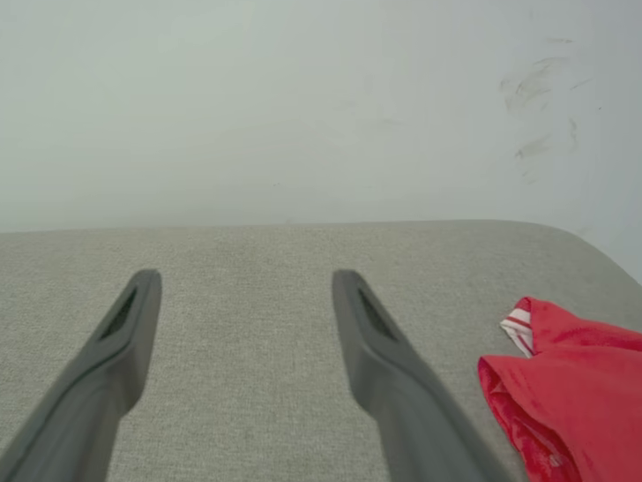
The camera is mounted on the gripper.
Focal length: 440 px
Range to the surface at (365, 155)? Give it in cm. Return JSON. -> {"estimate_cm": 67.9}
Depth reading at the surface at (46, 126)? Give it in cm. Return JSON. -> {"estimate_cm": 61.0}
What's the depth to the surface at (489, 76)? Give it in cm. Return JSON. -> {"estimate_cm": 63.6}
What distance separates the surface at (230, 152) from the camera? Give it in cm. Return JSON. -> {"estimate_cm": 65.7}
